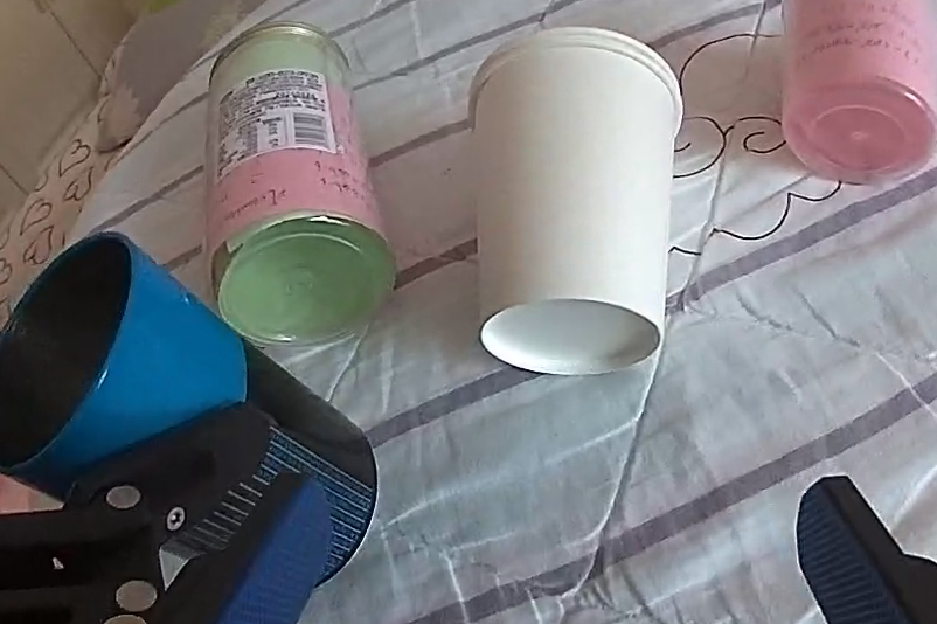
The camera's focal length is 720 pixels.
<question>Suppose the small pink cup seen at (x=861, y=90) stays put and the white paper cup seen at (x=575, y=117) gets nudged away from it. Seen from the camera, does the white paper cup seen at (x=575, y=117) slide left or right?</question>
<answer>left</answer>
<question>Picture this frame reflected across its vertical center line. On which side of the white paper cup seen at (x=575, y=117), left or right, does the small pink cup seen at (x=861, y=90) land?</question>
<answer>left</answer>
